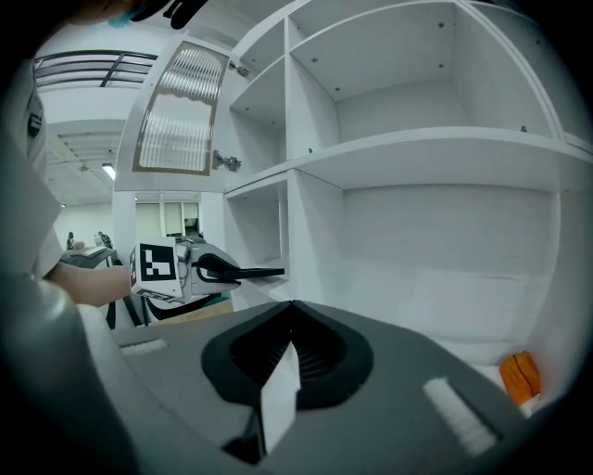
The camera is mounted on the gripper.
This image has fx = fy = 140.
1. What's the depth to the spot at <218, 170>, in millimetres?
377 millimetres
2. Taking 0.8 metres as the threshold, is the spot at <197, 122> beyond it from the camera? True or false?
False
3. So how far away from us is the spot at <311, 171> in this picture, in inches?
9.5 inches
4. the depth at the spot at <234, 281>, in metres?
0.263 metres
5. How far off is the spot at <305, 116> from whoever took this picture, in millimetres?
240 millimetres
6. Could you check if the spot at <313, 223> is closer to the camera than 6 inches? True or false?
False
